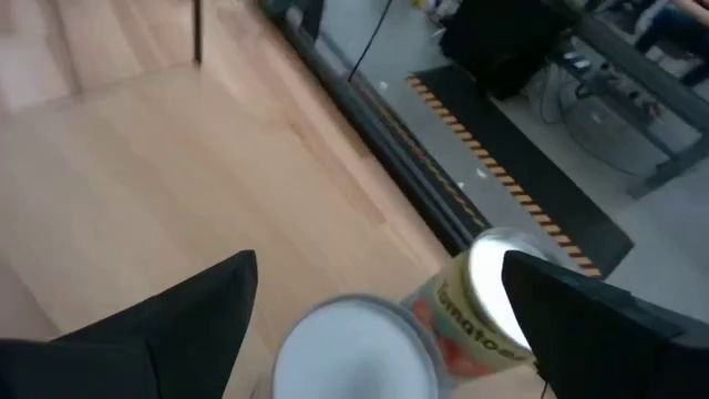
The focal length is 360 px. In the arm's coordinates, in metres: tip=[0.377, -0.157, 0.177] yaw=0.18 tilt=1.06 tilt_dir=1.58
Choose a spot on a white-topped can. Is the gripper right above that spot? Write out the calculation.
White-topped can: at (352, 349)
Where the gripper would land: (343, 317)
Gap right in the image ≈ 0.004 m
Gap up in the image ≈ -0.012 m
Image right, in the arm's axes = (cos(yaw), sin(yaw)) = (cos(0.18), sin(0.18)) = (0.984, 0.179)
Image up, in the arm's axes = (-sin(yaw), cos(yaw)) = (-0.179, 0.984)
Move = gap right × image right + gap up × image up = 0.004 × (0.984, 0.179) + (-0.012) × (-0.179, 0.984) = (0.006, -0.011) m
Goal = tip + move = (0.377, -0.157) + (0.006, -0.011) = (0.383, -0.168) m
Distance to move = √(0.006² + (-0.011)²) = 0.013 m
Lined up (within 0.02 m)? 0.013 < 0.02, so yes
